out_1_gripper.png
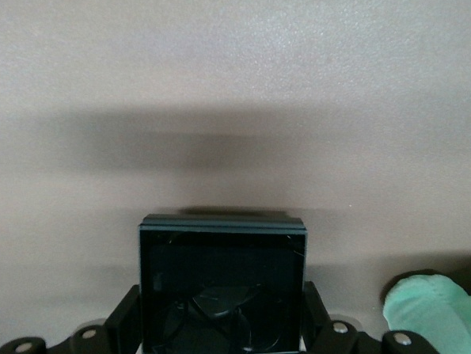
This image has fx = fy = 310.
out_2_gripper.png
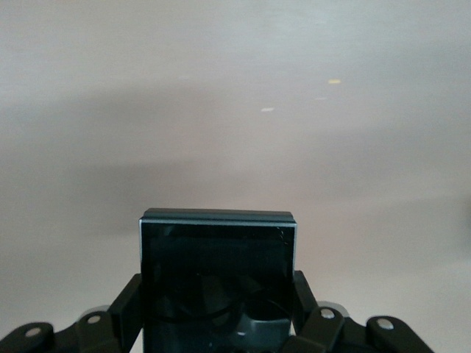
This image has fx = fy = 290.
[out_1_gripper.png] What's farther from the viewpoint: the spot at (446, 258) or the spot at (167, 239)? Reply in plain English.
Looks like the spot at (446, 258).
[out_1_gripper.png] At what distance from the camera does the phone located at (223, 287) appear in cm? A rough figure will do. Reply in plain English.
It's 13 cm away.
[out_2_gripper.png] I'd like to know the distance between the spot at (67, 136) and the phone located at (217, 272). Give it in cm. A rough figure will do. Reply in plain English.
Straight line: 27 cm.
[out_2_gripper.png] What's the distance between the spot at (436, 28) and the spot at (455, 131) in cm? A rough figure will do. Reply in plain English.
That's roughly 13 cm.
